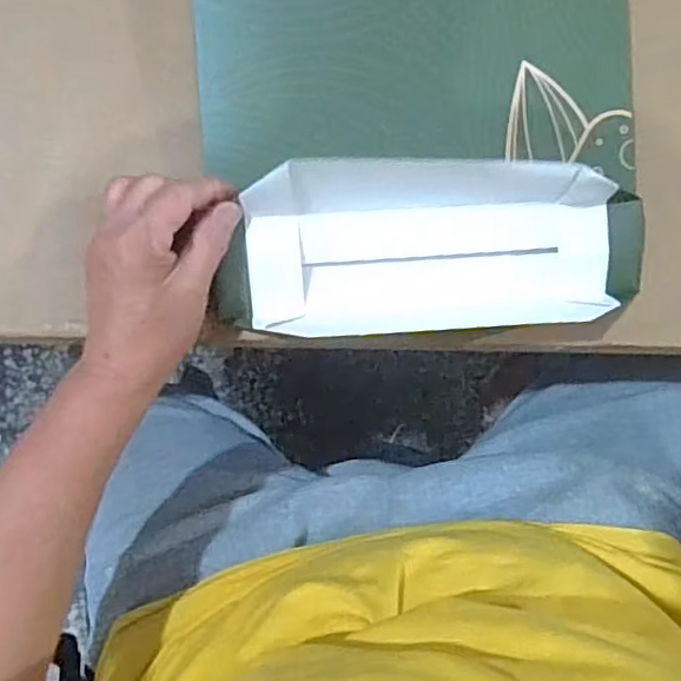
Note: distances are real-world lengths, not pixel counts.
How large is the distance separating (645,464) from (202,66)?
1.308 feet

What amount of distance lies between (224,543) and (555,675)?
0.276m

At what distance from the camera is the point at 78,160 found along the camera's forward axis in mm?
444

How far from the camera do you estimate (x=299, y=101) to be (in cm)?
42.2

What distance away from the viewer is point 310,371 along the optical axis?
1.109 m

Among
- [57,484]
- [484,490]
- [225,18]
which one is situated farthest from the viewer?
[484,490]

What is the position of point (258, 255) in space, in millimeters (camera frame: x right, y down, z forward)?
(-49, -52, 422)

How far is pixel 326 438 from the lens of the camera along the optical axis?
44.15 inches

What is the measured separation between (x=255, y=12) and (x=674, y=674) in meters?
0.392

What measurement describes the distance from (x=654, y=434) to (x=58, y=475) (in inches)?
16.04

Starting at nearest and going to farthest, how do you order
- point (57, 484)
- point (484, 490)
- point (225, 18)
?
point (57, 484)
point (225, 18)
point (484, 490)

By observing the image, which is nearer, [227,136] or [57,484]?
[57,484]

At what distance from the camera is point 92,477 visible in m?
0.367

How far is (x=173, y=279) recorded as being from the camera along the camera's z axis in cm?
38.2

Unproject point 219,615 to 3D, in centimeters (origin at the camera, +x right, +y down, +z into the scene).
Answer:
(-6.8, 15.5, 40.7)

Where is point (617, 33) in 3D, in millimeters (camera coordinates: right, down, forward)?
(171, -189, 412)

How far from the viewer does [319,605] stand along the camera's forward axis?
356mm

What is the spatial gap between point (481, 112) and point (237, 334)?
8.06 inches

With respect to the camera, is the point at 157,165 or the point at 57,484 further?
the point at 157,165

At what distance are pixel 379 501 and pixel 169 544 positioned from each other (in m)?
0.151

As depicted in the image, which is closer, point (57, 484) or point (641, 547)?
point (57, 484)

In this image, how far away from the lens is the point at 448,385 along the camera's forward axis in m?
1.081

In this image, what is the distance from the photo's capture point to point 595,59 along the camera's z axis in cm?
41.5
